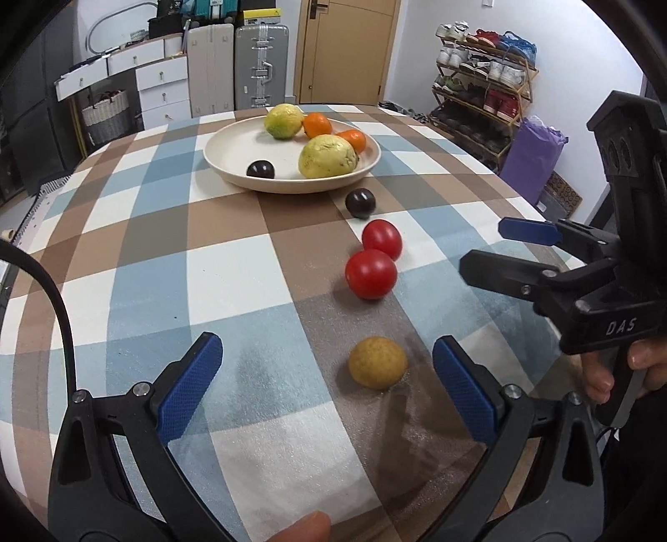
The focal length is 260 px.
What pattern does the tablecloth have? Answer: Checkered plaid
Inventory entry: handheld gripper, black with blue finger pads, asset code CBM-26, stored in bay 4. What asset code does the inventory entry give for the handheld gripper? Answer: The asset code given for the handheld gripper is CBM-26.
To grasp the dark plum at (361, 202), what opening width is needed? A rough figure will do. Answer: 0.03 m.
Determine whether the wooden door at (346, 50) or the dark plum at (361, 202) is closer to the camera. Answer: The dark plum.
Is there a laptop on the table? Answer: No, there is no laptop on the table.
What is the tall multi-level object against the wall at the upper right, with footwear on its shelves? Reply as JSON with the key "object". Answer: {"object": "shoe rack"}
